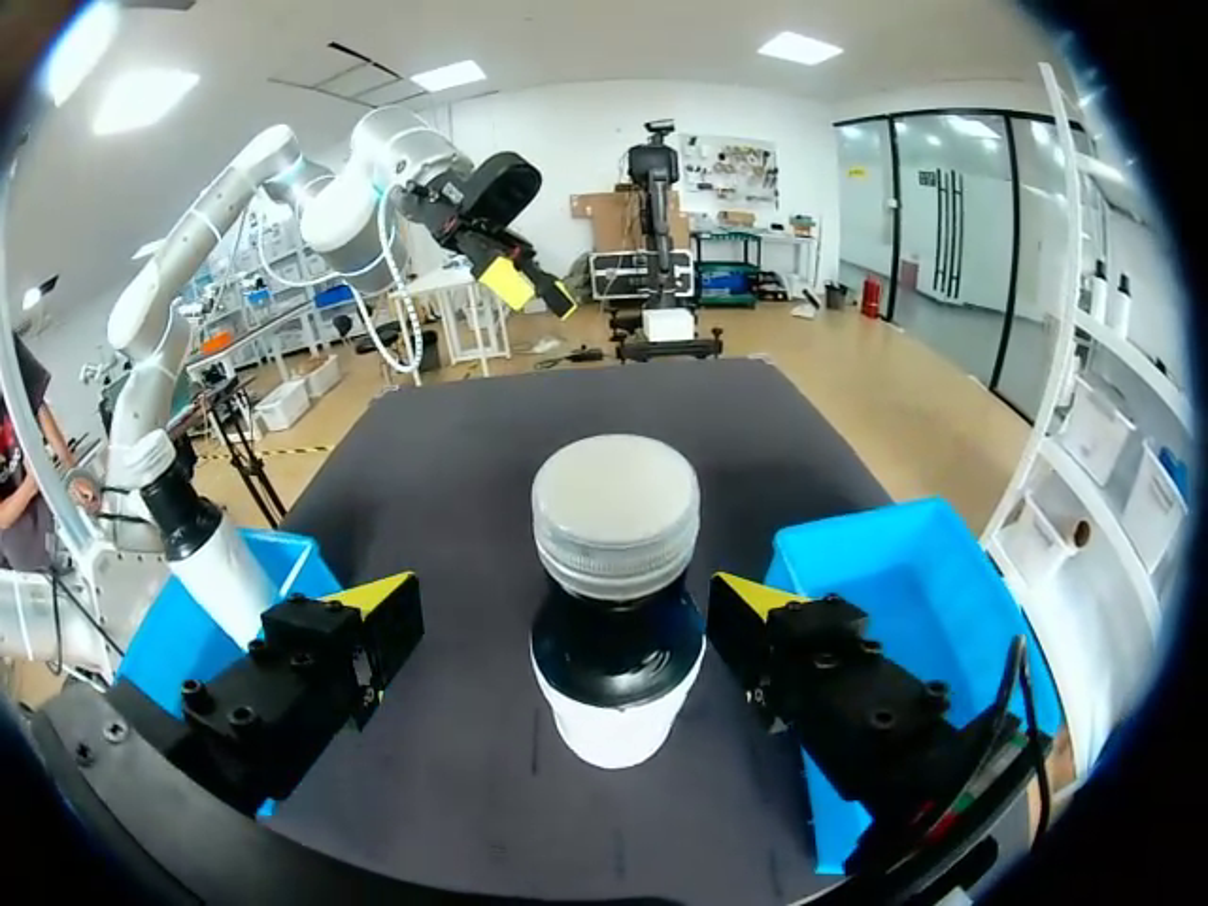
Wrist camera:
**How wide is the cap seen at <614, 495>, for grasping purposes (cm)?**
about 3.7 cm

